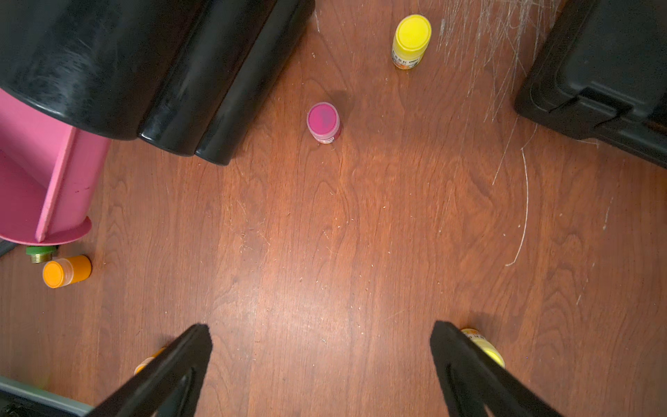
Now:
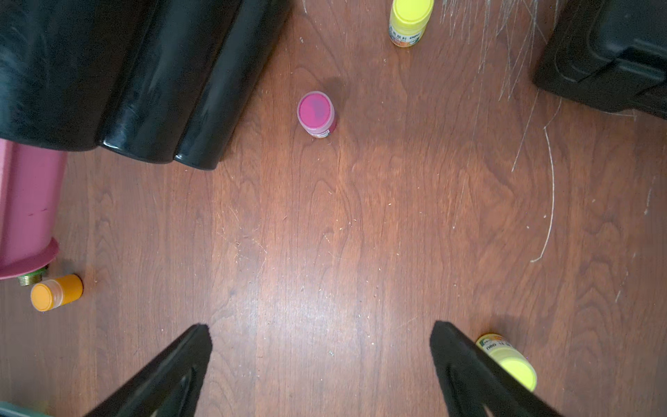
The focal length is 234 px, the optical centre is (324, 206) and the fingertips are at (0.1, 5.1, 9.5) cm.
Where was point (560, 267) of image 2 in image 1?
[530, 271]
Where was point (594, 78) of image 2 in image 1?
[561, 110]
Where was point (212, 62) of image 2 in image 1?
[236, 70]
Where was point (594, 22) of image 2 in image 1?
[560, 64]
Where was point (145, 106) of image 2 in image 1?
[177, 105]
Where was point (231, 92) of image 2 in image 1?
[249, 96]
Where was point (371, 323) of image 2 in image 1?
[361, 314]
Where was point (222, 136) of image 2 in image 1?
[238, 135]
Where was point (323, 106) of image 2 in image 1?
[330, 115]
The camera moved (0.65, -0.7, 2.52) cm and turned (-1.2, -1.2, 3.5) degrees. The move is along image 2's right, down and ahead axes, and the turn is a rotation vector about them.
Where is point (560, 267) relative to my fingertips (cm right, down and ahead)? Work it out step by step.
In image 1: (530, 271)
Lens distortion: small
Corrected for the turn = (530, 271) rotated by (1.2, 1.2, -3.5) degrees = (541, 254)
Disparity in x = 541 − 560 = -19 px
Pixels from centre = 541 − 324 = 217 px
Depth = (focal length × move right − pixels from centre × move ahead) ÷ disparity = (234 × 0.65 − 217 × 2.52) ÷ (-19) = (152.1 − 546.84) ÷ (-19) = -394.74 ÷ (-19) = 20.8 cm
Right of the camera ≈ 21.1 cm
Down from the camera ≈ 5.1 cm
From the fingertips = (right, down, depth) − fingertips = (21.1, 5.1, 20.8) − (0.1, 5.1, 9.5) = (21.0, 0.0, 11.3) cm
Would the fingertips close on that exact spot? no
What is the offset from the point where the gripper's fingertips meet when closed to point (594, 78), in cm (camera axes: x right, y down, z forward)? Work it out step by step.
In image 1: (561, 110)
Lens distortion: small
Corrected for the turn = (561, 110) rotated by (1.2, 1.2, -3.5) degrees = (567, 87)
Disparity in x = 567 − 594 = -27 px
Pixels from centre = 567 − 324 = 243 px
Depth = (focal length × move right − pixels from centre × move ahead) ÷ disparity = (234 × 0.65 − 243 × 2.52) ÷ (-27) = (152.1 − 612.36) ÷ (-27) = -460.26 ÷ (-27) = 17.0 cm
Right of the camera ≈ 19.7 cm
Down from the camera ≈ -8.6 cm
From the fingertips = (right, down, depth) − fingertips = (19.7, -8.6, 17.0) − (0.1, 5.1, 9.5) = (19.6, -13.7, 7.5) cm
Would the fingertips close on that exact spot? no
